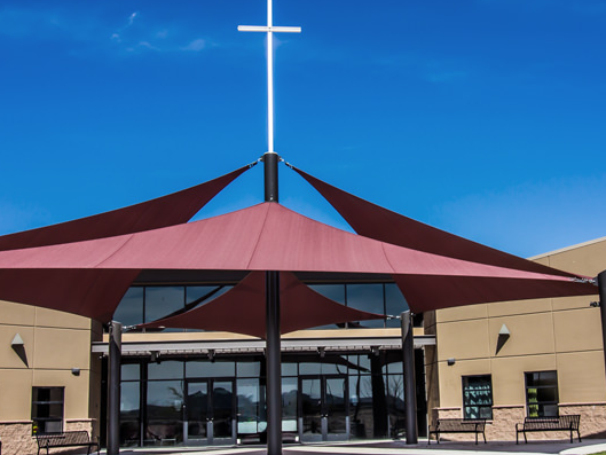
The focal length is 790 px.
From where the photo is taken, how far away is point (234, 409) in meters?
23.2

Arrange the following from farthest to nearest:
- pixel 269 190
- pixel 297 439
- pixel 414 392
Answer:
1. pixel 297 439
2. pixel 414 392
3. pixel 269 190

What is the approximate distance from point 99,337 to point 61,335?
2.08 m

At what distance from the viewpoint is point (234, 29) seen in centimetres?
1480

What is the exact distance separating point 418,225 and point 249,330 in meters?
7.39

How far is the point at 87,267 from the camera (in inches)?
398

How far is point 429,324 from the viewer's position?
76.3 feet

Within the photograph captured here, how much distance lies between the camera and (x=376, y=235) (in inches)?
570

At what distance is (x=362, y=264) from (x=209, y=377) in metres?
13.7

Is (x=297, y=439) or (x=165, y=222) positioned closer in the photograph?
(x=165, y=222)

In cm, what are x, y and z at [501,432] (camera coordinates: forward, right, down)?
(2060, 512, 530)

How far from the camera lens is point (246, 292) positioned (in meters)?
16.6

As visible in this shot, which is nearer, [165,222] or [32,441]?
[165,222]

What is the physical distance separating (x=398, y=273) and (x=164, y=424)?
47.4 feet

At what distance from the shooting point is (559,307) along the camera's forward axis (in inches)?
778

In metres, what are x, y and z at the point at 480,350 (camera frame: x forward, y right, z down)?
(21.42, 4.78, 3.30)

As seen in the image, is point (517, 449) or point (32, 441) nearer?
point (517, 449)

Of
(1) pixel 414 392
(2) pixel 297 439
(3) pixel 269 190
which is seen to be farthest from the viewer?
(2) pixel 297 439

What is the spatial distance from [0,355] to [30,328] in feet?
3.54

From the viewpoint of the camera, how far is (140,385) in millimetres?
23339

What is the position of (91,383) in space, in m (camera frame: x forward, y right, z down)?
(21.41, -5.81, 4.27)

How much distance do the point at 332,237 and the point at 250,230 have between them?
1.22 meters

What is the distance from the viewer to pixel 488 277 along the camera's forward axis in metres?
11.1
